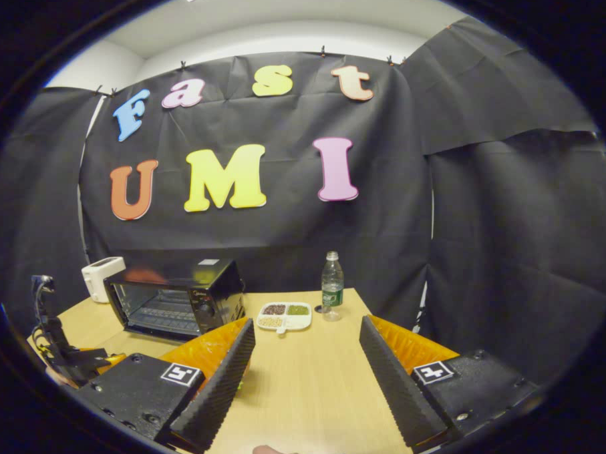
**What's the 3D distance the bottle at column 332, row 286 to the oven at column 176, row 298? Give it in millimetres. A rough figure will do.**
497 mm

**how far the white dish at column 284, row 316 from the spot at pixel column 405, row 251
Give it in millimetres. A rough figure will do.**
622 mm

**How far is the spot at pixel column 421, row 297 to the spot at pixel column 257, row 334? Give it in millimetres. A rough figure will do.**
803 mm

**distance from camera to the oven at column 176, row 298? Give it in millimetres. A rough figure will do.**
570 mm

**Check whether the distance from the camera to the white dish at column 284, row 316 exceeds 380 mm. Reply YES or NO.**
YES

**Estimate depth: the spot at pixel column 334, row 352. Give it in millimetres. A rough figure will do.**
422 mm

